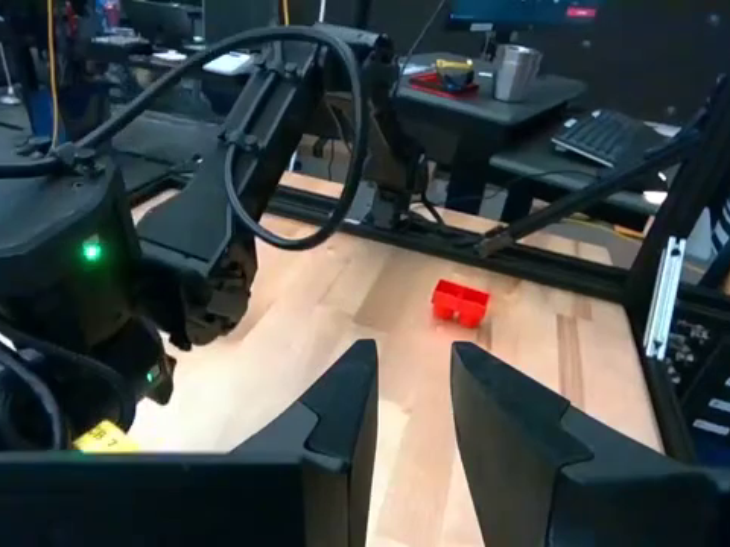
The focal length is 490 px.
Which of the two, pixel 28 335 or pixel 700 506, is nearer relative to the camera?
pixel 700 506

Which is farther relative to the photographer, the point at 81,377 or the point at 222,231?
the point at 222,231

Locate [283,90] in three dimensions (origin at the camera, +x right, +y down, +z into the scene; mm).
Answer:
(-55, -124, 333)

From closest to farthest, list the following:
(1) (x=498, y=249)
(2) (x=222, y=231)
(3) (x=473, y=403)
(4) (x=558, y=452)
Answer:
(4) (x=558, y=452), (3) (x=473, y=403), (2) (x=222, y=231), (1) (x=498, y=249)

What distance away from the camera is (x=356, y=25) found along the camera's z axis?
1133 millimetres

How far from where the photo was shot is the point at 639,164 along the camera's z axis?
0.593 meters

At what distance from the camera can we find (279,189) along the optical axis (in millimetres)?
851

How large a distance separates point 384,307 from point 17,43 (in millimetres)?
2549

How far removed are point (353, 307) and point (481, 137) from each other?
592 millimetres

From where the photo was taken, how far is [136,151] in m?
3.327

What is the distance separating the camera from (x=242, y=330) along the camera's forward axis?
0.534 metres

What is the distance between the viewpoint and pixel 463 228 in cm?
83.5

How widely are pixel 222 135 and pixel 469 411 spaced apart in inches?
11.15

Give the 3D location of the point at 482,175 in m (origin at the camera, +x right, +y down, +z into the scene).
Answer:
(0.254, -0.211, 1.069)

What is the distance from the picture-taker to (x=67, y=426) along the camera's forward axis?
18.9 centimetres

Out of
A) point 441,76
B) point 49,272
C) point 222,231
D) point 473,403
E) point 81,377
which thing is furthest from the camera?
point 441,76

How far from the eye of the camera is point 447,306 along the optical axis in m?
0.595

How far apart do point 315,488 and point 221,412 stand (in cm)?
42.5

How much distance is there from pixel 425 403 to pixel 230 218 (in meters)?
0.285

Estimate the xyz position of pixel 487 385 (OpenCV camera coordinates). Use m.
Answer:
(0.020, 0.018, 0.081)

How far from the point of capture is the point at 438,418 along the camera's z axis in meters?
0.465

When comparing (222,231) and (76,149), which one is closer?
(76,149)

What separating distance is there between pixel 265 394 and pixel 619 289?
532 mm
